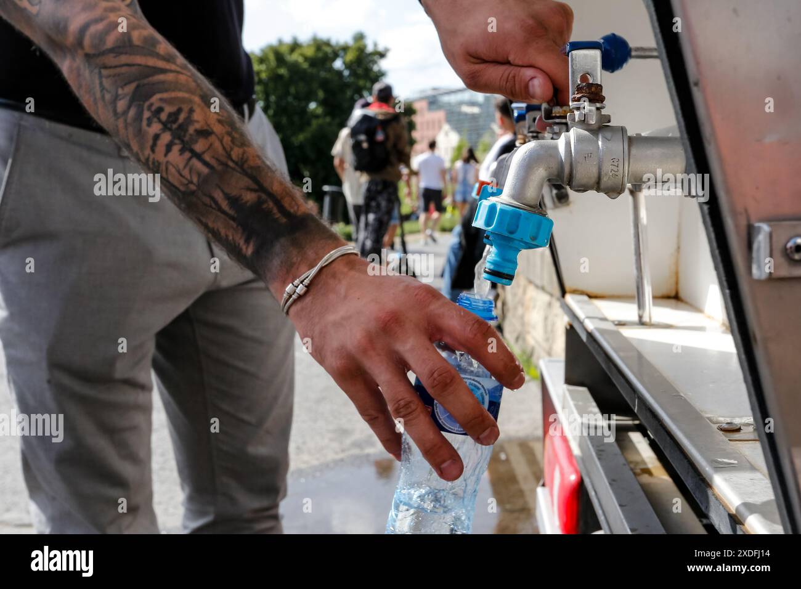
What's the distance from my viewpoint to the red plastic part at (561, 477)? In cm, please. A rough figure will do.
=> 124 centimeters or so.
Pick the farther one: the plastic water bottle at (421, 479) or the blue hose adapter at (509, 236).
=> That's the plastic water bottle.
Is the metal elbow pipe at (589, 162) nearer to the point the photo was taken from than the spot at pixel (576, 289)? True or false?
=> true
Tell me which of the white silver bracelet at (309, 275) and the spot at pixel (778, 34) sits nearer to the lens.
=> The spot at pixel (778, 34) is in front.
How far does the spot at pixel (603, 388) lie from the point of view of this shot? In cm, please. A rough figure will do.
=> The camera is 132 centimeters from the spot at pixel (603, 388).
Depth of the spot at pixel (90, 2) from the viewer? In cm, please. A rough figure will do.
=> Approximately 92 centimeters.
